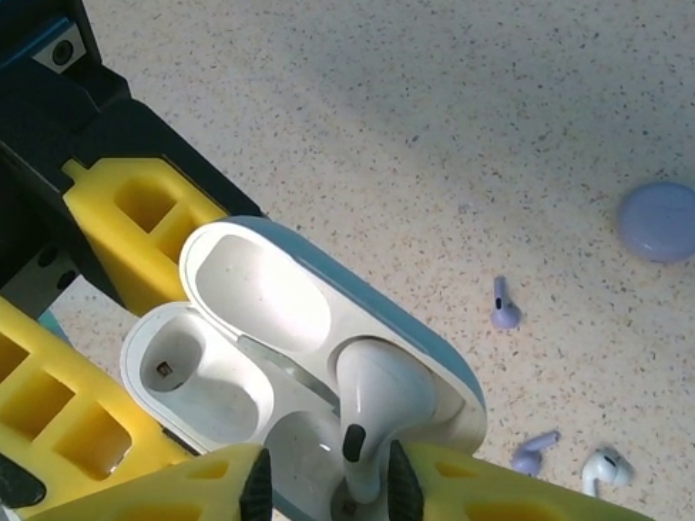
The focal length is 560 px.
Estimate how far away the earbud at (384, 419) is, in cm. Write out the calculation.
True size ~ 1.5 cm
Endpoints: (340, 422), (431, 417)
Size in the image = sqrt((431 - 340)**2 + (422 - 417)**2) = 91 px
Depth = focal length * true size / size in the image = 560 * 1.5 / 91 = 9.2 cm
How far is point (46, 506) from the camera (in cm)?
9.1
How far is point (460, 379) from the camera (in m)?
0.088
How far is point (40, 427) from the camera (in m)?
0.097
